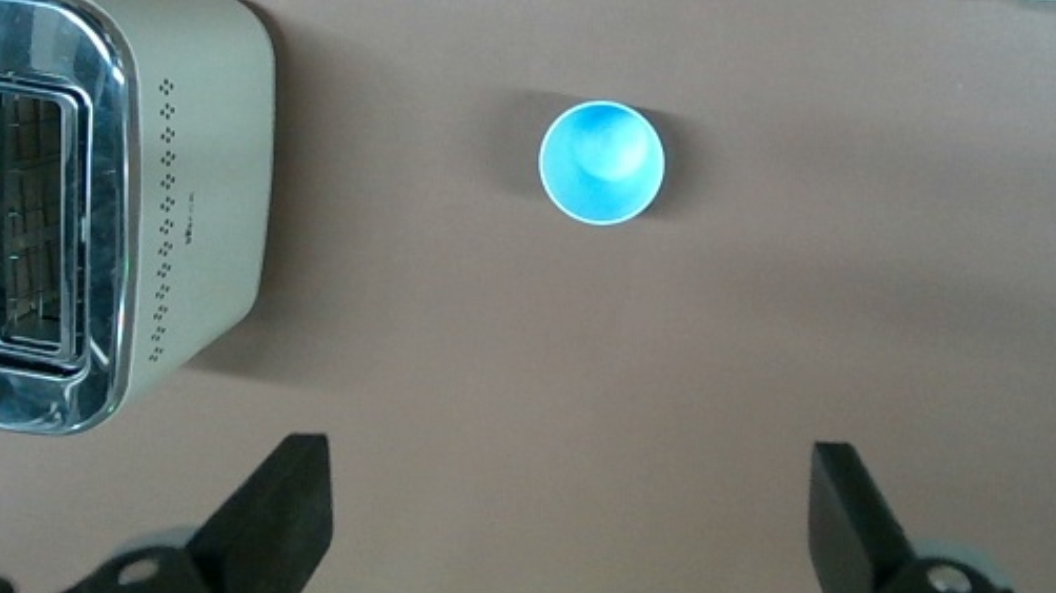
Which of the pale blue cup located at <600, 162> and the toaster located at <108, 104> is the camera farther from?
the pale blue cup
